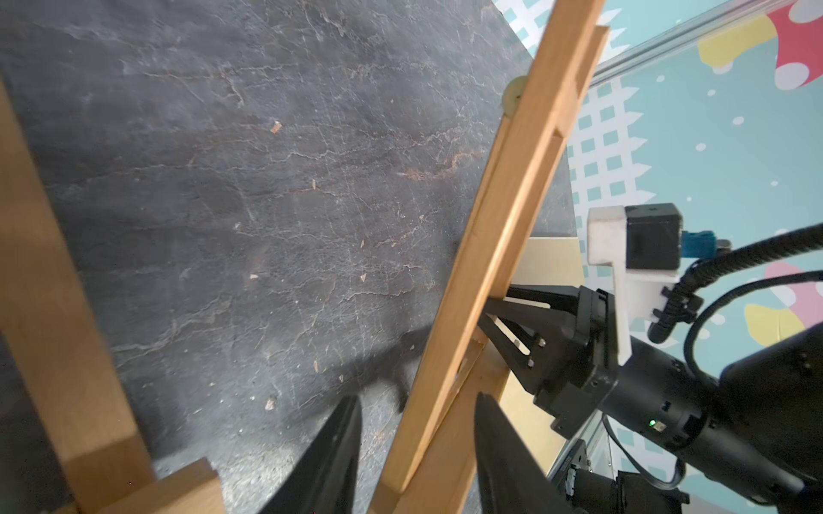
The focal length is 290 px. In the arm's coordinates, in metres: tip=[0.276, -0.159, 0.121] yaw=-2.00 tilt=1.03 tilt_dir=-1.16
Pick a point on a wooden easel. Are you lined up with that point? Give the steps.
Wooden easel: pixel (104, 445)
Going straight down, the gripper lands at: (277, 372)
Error right in the image: about -0.067 m
Error up in the image: about -0.012 m
Image right, in the arm's axes = (cos(yaw), sin(yaw)) = (cos(-2.00), sin(-2.00)) = (-0.416, -0.909)
Image up, in the arm's axes = (-sin(yaw), cos(yaw)) = (0.909, -0.416)
Move = error right * image right + error up * image up = -0.067 * (-0.416, -0.909) + (-0.012) * (0.909, -0.416) = (0.017, 0.066) m
Goal = tip + move = (0.276, -0.159) + (0.017, 0.066) = (0.293, -0.093) m
Length of the move = sqrt(0.017^2 + 0.066^2) = 0.068 m
Lined up (within 0.02 m)? 0.068 >= 0.02, so no
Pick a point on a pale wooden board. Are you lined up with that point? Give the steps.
Pale wooden board: pixel (87, 422)
Going straight down, the gripper lands at: (277, 372)
Error right in the image: about -0.072 m
Error up in the image: about -0.003 m
Image right, in the arm's axes = (cos(yaw), sin(yaw)) = (cos(-2.00), sin(-2.00)) = (-0.416, -0.909)
Image up, in the arm's axes = (-sin(yaw), cos(yaw)) = (0.909, -0.416)
Move = error right * image right + error up * image up = -0.072 * (-0.416, -0.909) + (-0.003) * (0.909, -0.416) = (0.027, 0.067) m
Goal = tip + move = (0.276, -0.159) + (0.027, 0.067) = (0.303, -0.092) m
Length of the move = sqrt(0.027^2 + 0.067^2) = 0.072 m
Lined up (within 0.02 m)? 0.072 >= 0.02, so no
